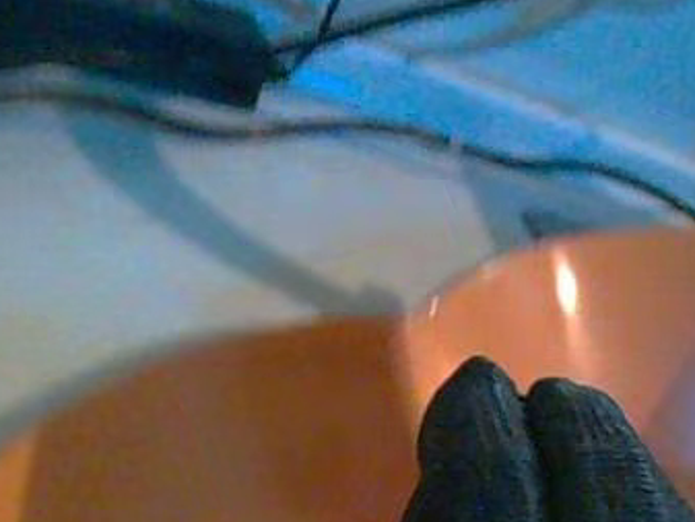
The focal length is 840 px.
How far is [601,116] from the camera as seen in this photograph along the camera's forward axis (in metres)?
0.495

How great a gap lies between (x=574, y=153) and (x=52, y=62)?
0.285 metres

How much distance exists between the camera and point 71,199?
309 mm

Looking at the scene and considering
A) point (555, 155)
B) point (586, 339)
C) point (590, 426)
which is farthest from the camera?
point (555, 155)

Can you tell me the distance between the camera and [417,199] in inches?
16.03

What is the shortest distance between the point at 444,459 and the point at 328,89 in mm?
393

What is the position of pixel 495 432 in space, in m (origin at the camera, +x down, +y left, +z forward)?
(0.016, -0.014, 0.076)

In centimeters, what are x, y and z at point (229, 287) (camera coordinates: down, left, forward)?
(1.0, 4.0, 29.5)

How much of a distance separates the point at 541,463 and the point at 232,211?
0.276 m

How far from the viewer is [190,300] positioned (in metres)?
0.281

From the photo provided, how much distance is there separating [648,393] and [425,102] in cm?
26.2

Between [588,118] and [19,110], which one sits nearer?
[19,110]

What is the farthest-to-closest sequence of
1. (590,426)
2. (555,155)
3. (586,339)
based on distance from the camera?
(555,155) > (586,339) > (590,426)

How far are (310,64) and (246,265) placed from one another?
0.169 m

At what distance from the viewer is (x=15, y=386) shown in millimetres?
220

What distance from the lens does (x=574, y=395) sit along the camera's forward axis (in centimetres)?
8.6

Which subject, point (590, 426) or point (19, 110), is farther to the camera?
point (19, 110)

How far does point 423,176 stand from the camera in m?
0.431

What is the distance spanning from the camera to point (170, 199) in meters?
0.333

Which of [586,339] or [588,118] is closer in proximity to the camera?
[586,339]

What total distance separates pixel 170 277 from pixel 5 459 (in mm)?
119

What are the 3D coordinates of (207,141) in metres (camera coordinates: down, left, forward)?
(-0.051, 0.061, 0.385)

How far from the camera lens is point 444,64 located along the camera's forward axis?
46.7 cm
